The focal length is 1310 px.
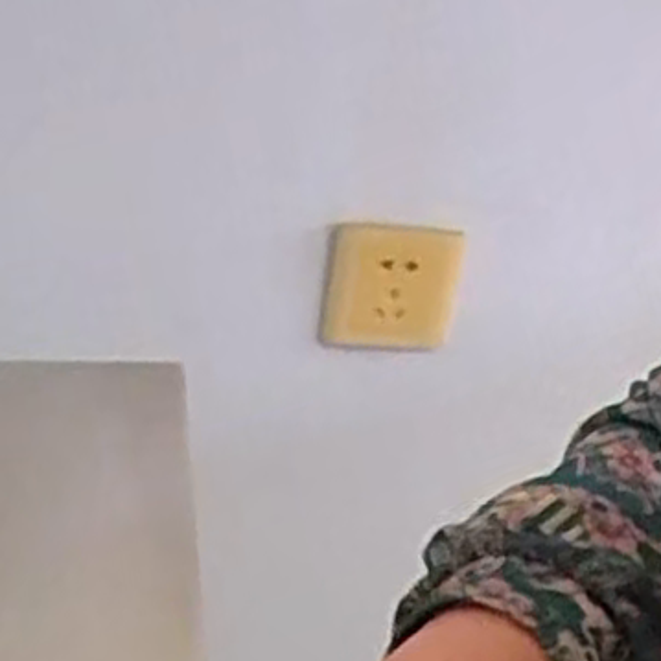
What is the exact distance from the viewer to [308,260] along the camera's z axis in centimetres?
84.9

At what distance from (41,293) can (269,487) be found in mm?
222

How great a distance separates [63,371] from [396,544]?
0.505 metres

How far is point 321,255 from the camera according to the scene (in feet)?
2.799

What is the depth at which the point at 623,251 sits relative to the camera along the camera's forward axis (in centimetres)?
95.2

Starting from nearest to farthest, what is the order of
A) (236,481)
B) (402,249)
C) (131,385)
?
(131,385) < (402,249) < (236,481)

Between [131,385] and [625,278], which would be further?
[625,278]

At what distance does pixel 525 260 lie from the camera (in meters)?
0.915

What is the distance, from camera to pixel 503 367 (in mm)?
972

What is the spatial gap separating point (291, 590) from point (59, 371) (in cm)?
48.1

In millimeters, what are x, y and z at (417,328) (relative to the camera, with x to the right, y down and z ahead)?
(59, -1, 882)

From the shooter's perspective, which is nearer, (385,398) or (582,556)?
(582,556)

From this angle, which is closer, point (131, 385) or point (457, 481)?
point (131, 385)

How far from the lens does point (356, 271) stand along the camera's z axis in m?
0.841

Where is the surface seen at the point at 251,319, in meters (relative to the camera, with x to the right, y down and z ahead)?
(-0.053, -0.008, 0.883)

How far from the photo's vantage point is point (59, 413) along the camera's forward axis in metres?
0.530

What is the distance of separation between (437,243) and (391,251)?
3.5cm

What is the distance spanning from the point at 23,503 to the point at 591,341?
60.4 cm

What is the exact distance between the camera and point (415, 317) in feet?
2.876

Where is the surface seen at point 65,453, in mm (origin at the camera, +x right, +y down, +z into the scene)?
(-101, 47, 506)

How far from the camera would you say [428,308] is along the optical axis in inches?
34.55

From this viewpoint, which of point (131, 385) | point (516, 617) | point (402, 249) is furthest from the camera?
point (402, 249)

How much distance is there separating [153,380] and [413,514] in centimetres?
48.5
